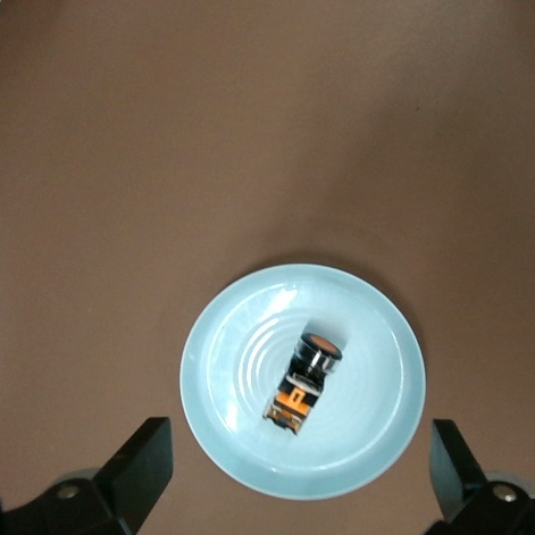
the light blue plate at pixel [360, 426] width estimate (centimetres):
18.4
